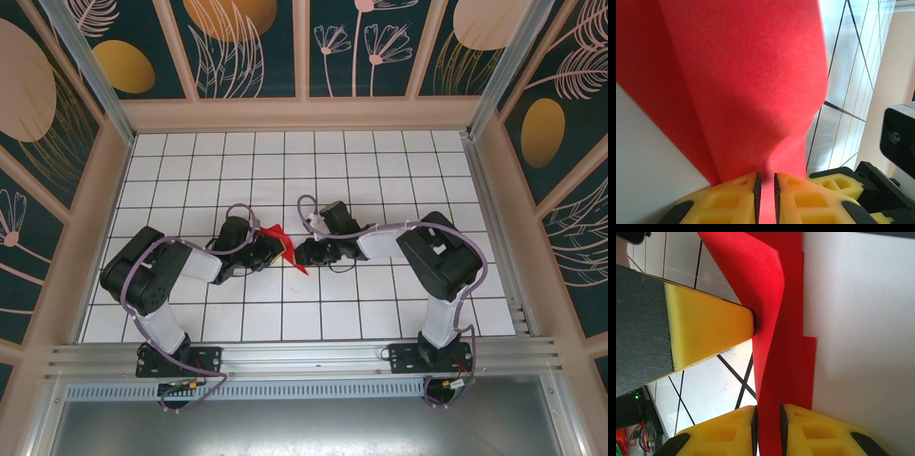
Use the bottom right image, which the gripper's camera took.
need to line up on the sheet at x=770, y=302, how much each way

0.000 metres to the right, then 0.051 metres up

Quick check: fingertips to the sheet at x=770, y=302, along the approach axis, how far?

0.024 metres

